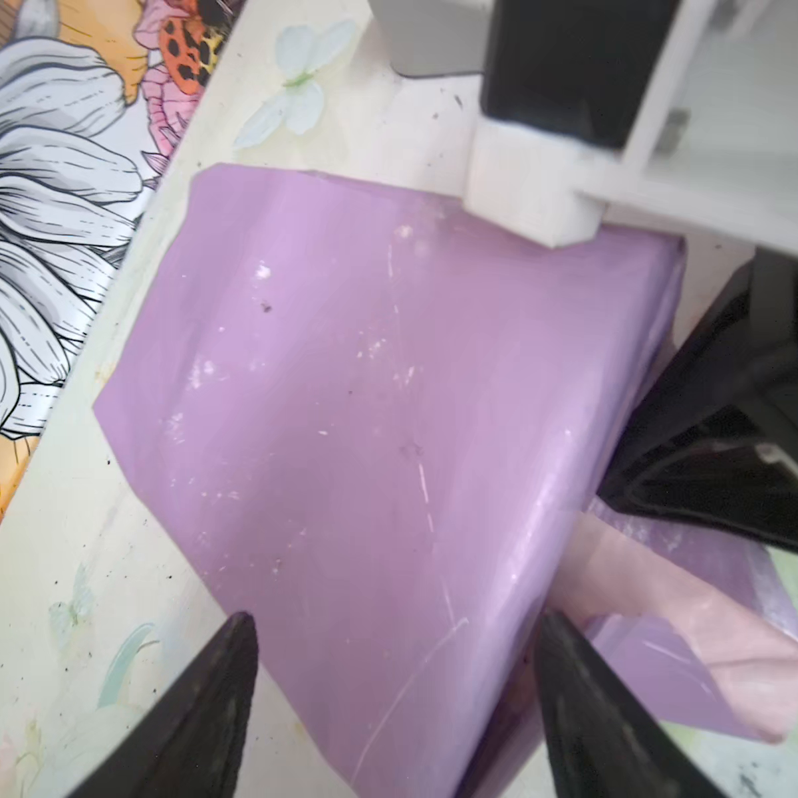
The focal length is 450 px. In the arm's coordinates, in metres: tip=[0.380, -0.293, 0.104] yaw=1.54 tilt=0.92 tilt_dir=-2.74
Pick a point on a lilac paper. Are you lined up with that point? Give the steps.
Lilac paper: pixel (376, 380)
Where the gripper would land, going straight down: (418, 635)
Gap right in the image ≈ -0.014 m
Gap up in the image ≈ 0.062 m
Image right, in the arm's axes = (cos(yaw), sin(yaw)) = (cos(1.54), sin(1.54)) = (0.031, 1.000)
Image up, in the arm's axes = (-sin(yaw), cos(yaw)) = (-1.000, 0.031)
Move = gap right · image right + gap up · image up = -0.014 · (0.031, 1.000) + 0.062 · (-1.000, 0.031) = (-0.062, -0.012) m
New position = tip + move = (0.380, -0.293) + (-0.062, -0.012) = (0.318, -0.305) m
Length of the move = √((-0.062)² + (-0.012)²) = 0.063 m
Lined up (within 0.02 m)? 0.063 ≥ 0.02, so no
